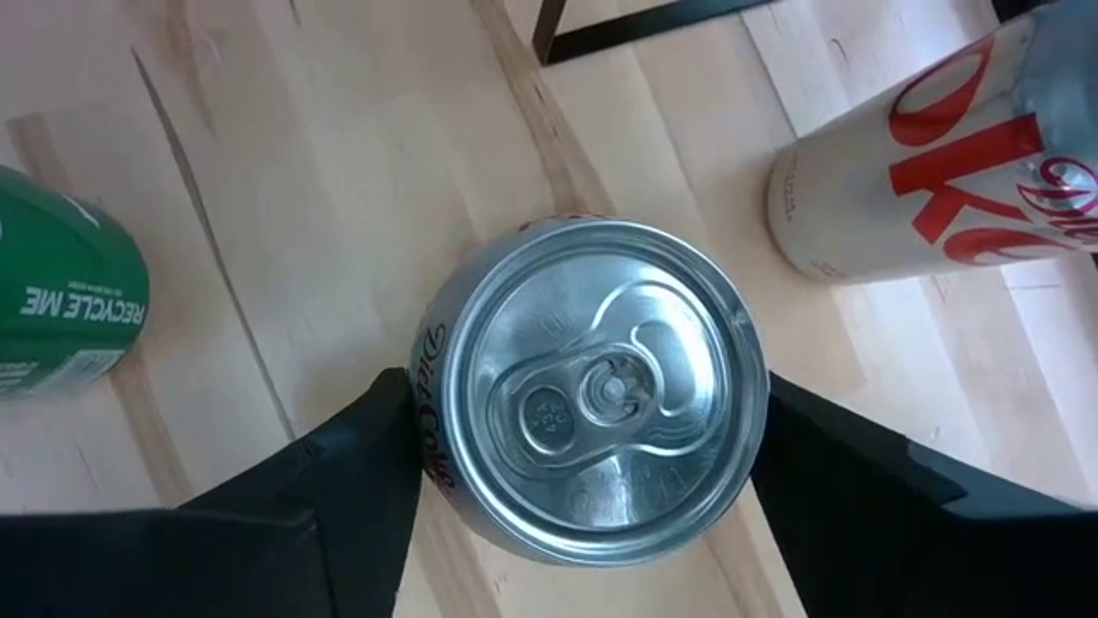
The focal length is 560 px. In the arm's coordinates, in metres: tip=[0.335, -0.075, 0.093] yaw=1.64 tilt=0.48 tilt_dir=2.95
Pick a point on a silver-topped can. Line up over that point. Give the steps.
Silver-topped can: pixel (591, 412)
Spot straight below the gripper: (600, 399)
Gap right in the image ~ -0.006 m
Gap up in the image ~ -0.001 m
Image right, in the arm's axes = (cos(yaw), sin(yaw)) = (cos(1.64), sin(1.64)) = (-0.069, 0.998)
Image up, in the arm's axes = (-sin(yaw), cos(yaw)) = (-0.998, -0.069)
Move = gap right * image right + gap up * image up = -0.006 * (-0.069, 0.998) + (-0.001) * (-0.998, -0.069) = (0.001, -0.006) m
Target = tip + move = (0.335, -0.075) + (0.001, -0.006) = (0.336, -0.081) m
Distance to move = sqrt(0.001**2 + (-0.006)**2) = 0.006 m
Already lined up (within 0.02 m)? 0.006 < 0.02, so yes
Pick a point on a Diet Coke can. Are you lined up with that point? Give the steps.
Diet Coke can: pixel (908, 163)
Spot straight below the gripper: (600, 399)
Gap right in the image ~ 0.097 m
Gap up in the image ~ 0.062 m
Image right, in the arm's axes = (cos(yaw), sin(yaw)) = (cos(1.64), sin(1.64)) = (-0.069, 0.998)
Image up, in the arm's axes = (-sin(yaw), cos(yaw)) = (-0.998, -0.069)
Move = gap right * image right + gap up * image up = 0.097 * (-0.069, 0.998) + 0.062 * (-0.998, -0.069) = (-0.069, 0.093) m
Target = tip + move = (0.335, -0.075) + (-0.069, 0.093) = (0.266, 0.018) m
Distance to move = sqrt((-0.069)**2 + 0.093**2) = 0.116 m
Lined up (within 0.02 m)? 0.116 >= 0.02, so no
